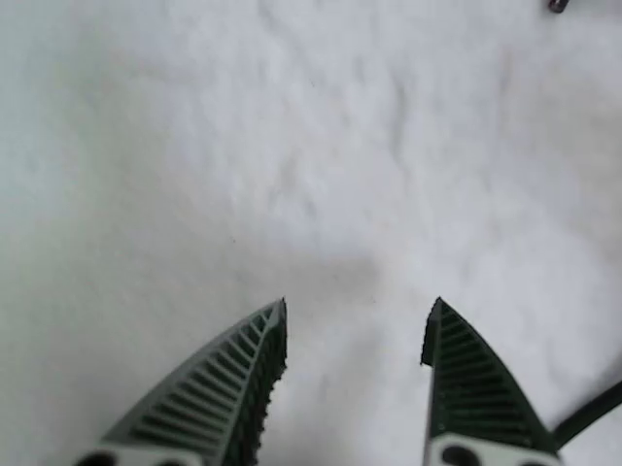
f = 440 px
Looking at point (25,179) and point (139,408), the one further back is point (25,179).
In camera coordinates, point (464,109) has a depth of 0.140 meters.
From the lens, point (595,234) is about 0.135 meters away.
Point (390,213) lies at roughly 0.147 meters from the camera.
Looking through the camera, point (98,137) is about 0.167 meters away.
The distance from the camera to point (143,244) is 0.165 meters.
